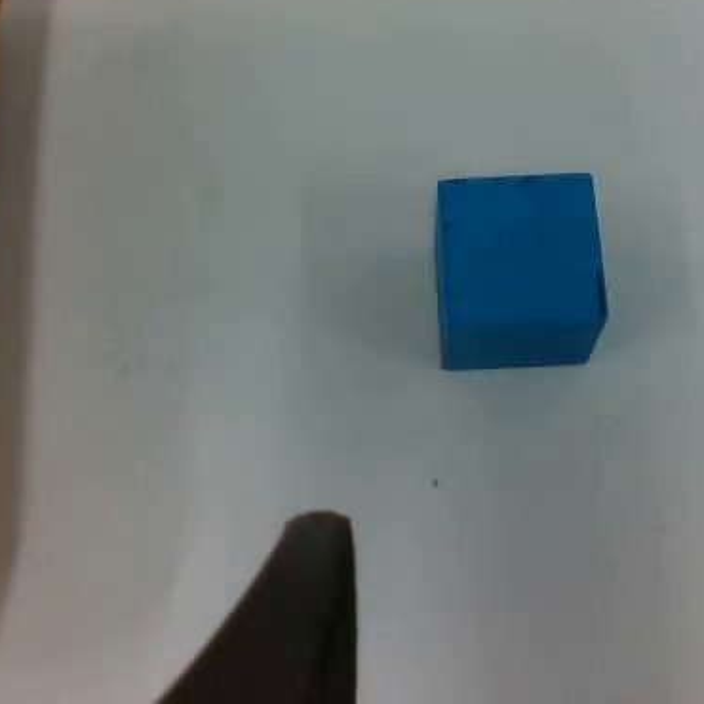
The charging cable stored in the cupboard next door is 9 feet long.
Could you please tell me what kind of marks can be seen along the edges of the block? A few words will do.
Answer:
Small dark scuffs or chips
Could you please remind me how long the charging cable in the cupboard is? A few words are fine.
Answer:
9 feet
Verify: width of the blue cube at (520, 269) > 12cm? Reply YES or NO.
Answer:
NO
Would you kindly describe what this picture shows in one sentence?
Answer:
A blue cube sits on a pale, slightly marked surface, with a dark gripper finger reaching in from the bottom and a brownish strip along the left edge.
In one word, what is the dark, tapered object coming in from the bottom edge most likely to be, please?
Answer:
Gripper
